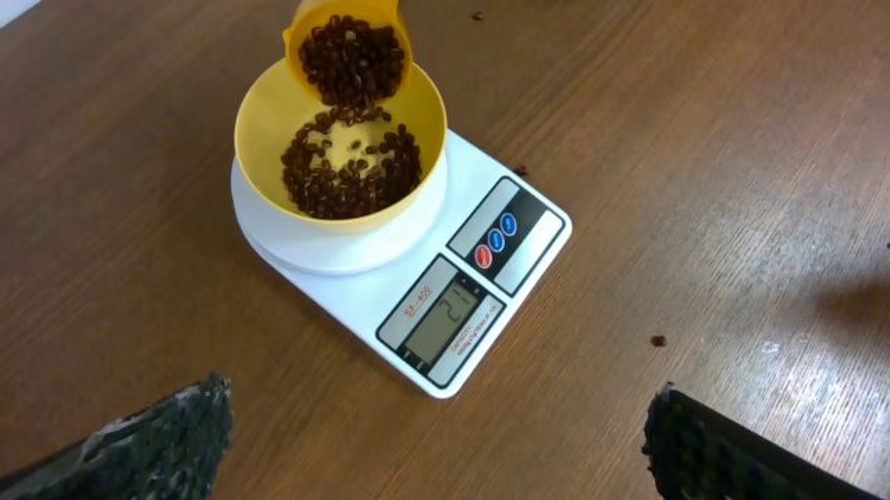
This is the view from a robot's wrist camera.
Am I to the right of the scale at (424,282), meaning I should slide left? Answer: Yes
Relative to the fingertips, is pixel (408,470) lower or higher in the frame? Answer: Lower
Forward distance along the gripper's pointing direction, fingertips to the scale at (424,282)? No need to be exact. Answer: Approx. 7 in
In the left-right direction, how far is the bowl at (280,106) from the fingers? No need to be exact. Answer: Left: 4 in
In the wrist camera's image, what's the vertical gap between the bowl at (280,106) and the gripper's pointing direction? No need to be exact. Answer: Up: 1 in
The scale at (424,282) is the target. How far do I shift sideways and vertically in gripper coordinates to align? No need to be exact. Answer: Left: 1 in / down: 3 in
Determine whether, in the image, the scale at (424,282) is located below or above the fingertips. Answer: Above
